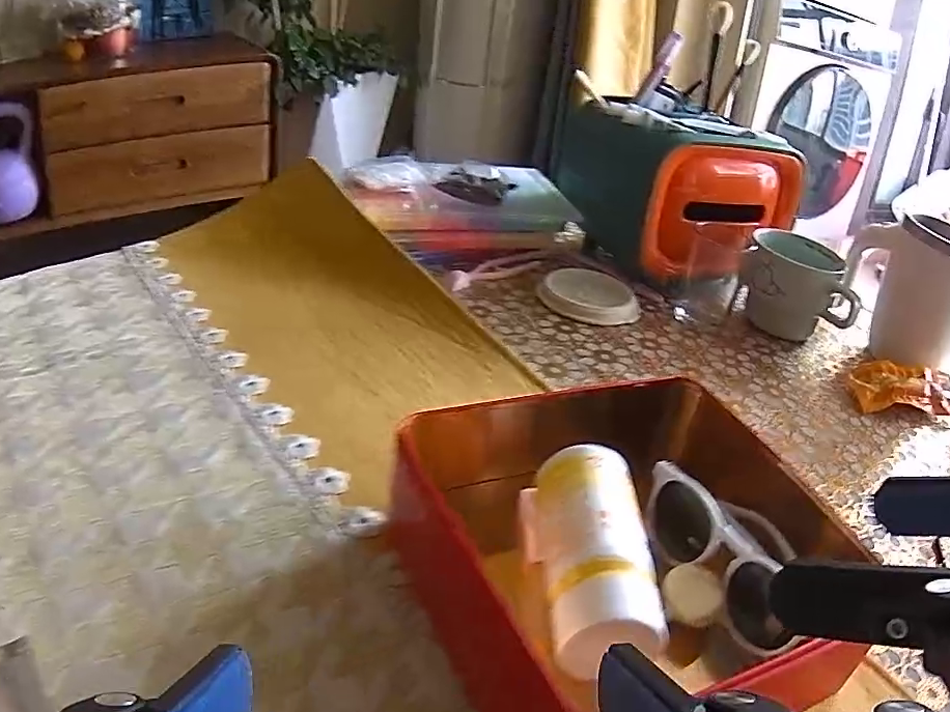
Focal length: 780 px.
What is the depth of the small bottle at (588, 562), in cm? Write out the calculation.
Physical size ~ 4.6 cm
Endpoints: (542, 574), (648, 547)
Apparent size = sqrt((648 - 542)**2 + (574 - 547)**2) = 109 px
Depth = focal length * physical size / apparent size = 780 * 4.6 / 109 = 32.9 cm
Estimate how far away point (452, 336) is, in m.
0.54
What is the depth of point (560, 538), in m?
0.33
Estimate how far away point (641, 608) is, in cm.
29.0
